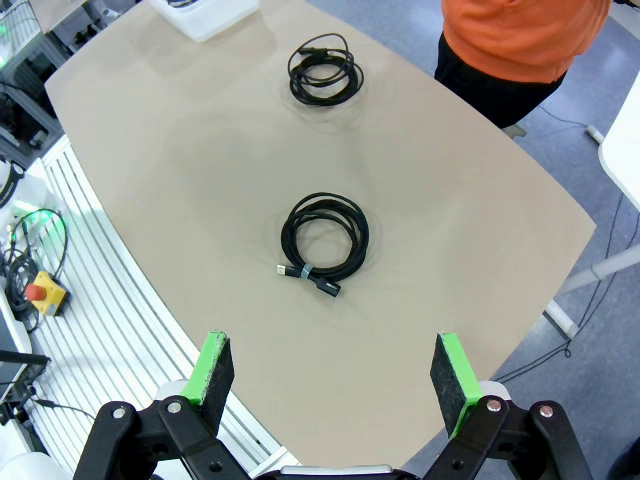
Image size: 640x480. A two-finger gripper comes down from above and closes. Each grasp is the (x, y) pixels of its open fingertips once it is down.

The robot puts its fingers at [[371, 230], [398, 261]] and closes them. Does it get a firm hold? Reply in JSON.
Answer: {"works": false, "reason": "finger_hits_object"}

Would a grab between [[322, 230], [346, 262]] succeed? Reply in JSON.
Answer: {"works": false, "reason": "too_narrow"}

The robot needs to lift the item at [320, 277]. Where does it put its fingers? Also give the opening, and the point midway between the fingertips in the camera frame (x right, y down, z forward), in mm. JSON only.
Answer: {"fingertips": [[342, 237], [374, 229]], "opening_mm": 48, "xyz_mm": [53, -20, 522]}

